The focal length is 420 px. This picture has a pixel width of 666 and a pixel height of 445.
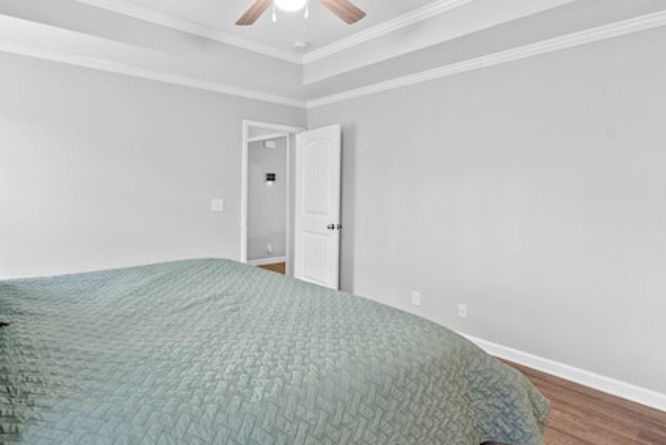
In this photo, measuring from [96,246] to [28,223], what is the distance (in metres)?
0.54

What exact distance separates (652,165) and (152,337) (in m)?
3.03

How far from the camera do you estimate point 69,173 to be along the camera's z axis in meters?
3.15

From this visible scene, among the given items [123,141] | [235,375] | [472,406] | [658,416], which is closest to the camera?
[235,375]

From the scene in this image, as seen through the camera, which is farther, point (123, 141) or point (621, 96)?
point (123, 141)

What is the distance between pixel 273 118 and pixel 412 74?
1.55 metres

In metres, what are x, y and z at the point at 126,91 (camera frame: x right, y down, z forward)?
(-1.82, -1.15, 3.40)

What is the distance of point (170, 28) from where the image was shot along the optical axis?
3.03 m

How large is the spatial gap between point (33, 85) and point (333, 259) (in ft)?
10.3

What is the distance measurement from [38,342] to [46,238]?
2331mm

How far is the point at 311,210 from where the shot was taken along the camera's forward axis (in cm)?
473

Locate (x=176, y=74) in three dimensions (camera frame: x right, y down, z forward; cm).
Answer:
(-145, -137, 361)

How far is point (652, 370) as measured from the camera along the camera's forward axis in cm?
292

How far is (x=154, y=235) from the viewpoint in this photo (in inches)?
145

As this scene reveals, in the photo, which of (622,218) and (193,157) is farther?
(193,157)

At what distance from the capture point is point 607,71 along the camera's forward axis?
2937mm

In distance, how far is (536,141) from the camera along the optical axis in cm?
326

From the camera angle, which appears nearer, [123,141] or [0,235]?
[0,235]

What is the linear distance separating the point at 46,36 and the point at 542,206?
376 centimetres

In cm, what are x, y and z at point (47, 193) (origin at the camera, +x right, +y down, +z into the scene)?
(-226, -23, 305)

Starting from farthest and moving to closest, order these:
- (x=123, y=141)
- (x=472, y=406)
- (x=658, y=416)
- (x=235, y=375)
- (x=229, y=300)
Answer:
(x=123, y=141)
(x=658, y=416)
(x=229, y=300)
(x=472, y=406)
(x=235, y=375)

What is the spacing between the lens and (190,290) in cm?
190

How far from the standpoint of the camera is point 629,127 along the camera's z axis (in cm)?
289
